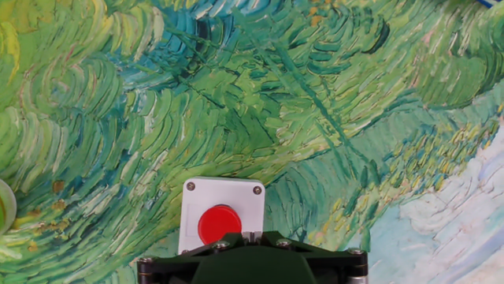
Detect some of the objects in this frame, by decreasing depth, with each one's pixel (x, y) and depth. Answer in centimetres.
- green bowl: [8, 203]; 35.2 cm
- white box with red button: [211, 206]; 30.9 cm

